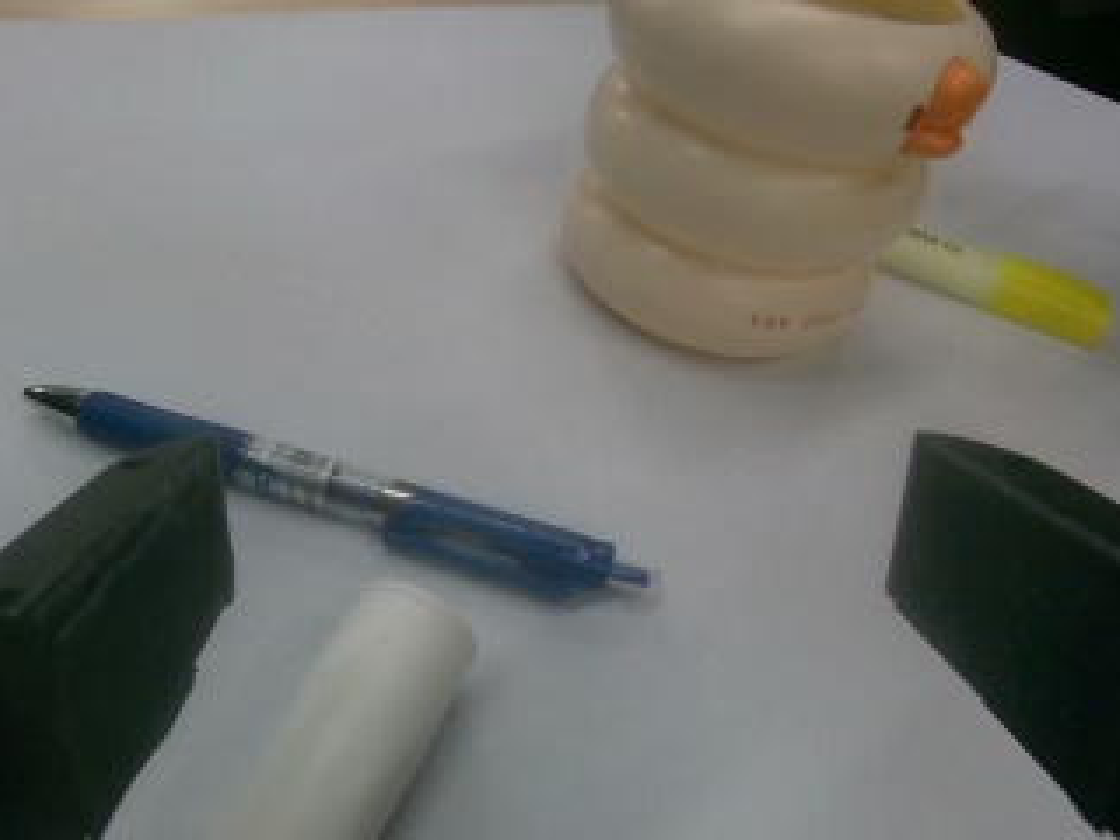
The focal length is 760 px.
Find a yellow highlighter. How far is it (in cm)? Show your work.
Pixel: (1013, 288)
Edge pixels: (988, 310), (1008, 258)
Apparent size = sqrt((1008 - 988)^2 + (310 - 258)^2) = 56 px
Real size ≈ 2.1 cm
Depth = focal length * real size / apparent size = 760 * 2.1 / 56 = 28.5 cm
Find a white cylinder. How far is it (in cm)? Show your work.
Pixel: (323, 789)
Edge pixels: (297, 701), (413, 767)
Apparent size = sqrt((413 - 297)^2 + (767 - 701)^2) = 133 px
Real size ≈ 2.1 cm
Depth = focal length * real size / apparent size = 760 * 2.1 / 133 = 12.0 cm
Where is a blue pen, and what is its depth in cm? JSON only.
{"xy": [551, 561], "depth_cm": 16.4}
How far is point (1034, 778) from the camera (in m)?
0.15
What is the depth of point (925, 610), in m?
0.09
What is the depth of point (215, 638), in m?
0.15
